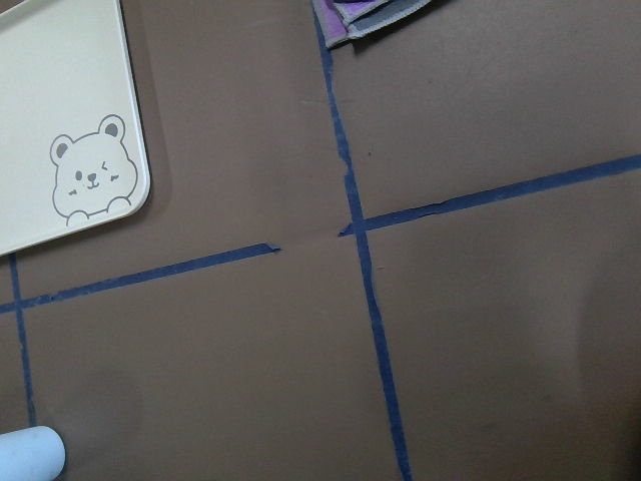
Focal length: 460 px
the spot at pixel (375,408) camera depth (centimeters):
37.9
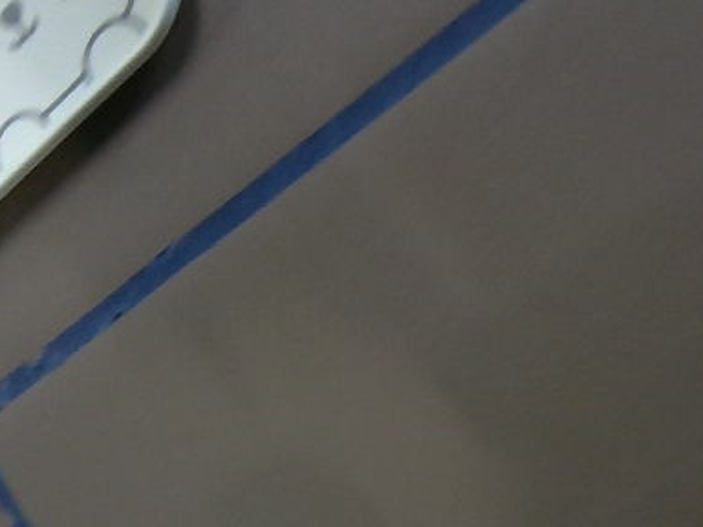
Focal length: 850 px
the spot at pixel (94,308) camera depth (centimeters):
34.3
